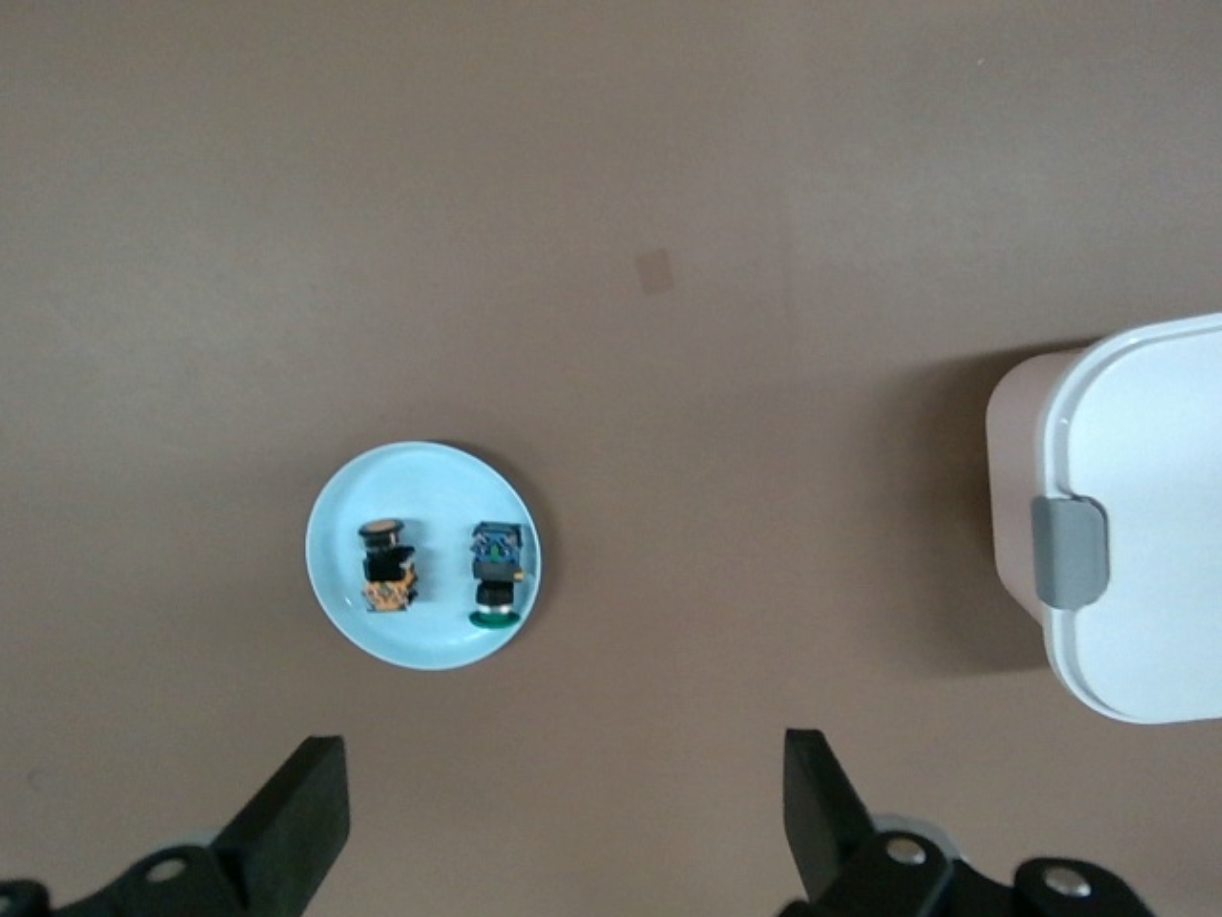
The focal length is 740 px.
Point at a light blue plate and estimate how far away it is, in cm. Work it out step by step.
Pixel: (430, 486)
Edge pixels: (371, 451), (476, 660)
Apparent size = sqrt((476 - 371)^2 + (660 - 451)^2) = 234 px
Real size ≈ 18.3 cm
Depth = focal length * real size / apparent size = 740 * 18.3 / 234 = 57.9 cm
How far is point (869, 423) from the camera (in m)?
0.556
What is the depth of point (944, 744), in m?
0.604
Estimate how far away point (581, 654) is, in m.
0.603
